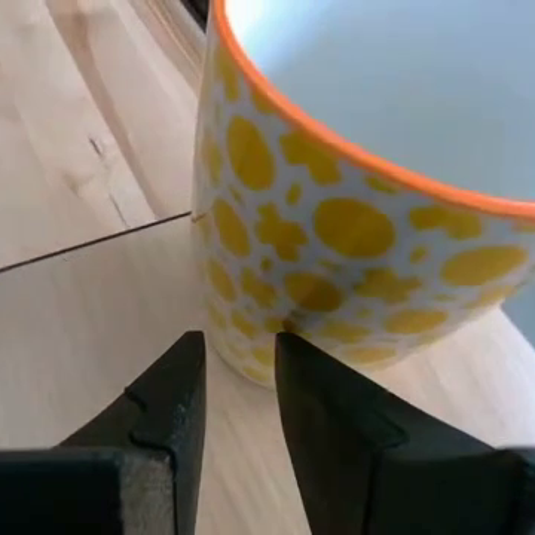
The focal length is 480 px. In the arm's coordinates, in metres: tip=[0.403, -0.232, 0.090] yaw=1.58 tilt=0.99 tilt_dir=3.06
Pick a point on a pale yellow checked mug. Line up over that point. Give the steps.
Pale yellow checked mug: at (436, 134)
Spot straight below the gripper: (252, 350)
Offset right in the image: about 0.046 m
Offset up in the image: about 0.053 m
Image right, in the arm's axes = (cos(yaw), sin(yaw)) = (cos(1.58), sin(1.58)) = (-0.009, 1.000)
Image up, in the arm's axes = (-sin(yaw), cos(yaw)) = (-1.000, -0.009)
Move = offset right * image right + offset up * image up = 0.046 * (-0.009, 1.000) + 0.053 * (-1.000, -0.009) = (-0.053, 0.046) m
New position = tip + move = (0.403, -0.232) + (-0.053, 0.046) = (0.350, -0.186) m
Length of the move = sqrt((-0.053)^2 + 0.046^2) = 0.070 m
Already lined up (within 0.02 m)? 0.070 >= 0.02, so no
